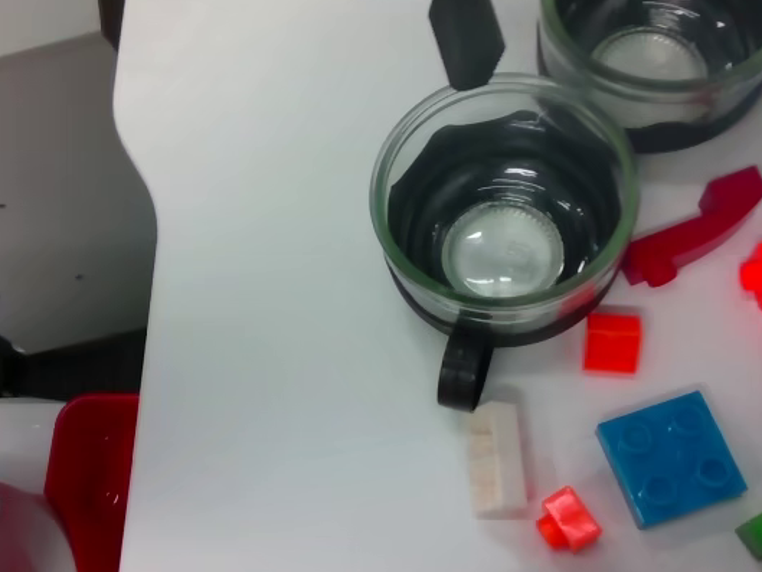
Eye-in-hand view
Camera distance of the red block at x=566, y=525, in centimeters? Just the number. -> 25.7
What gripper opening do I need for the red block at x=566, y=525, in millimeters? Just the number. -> 15
